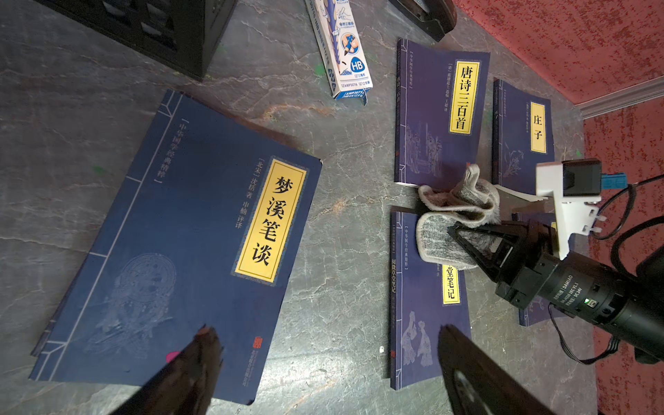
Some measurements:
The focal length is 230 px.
Seen from the wrist camera, the grey cloth at 469,205 is offset from the fingertips by 0.17 meters right.
The distance between the camera and the grey cloth at 469,205 comes out to 0.28 meters.
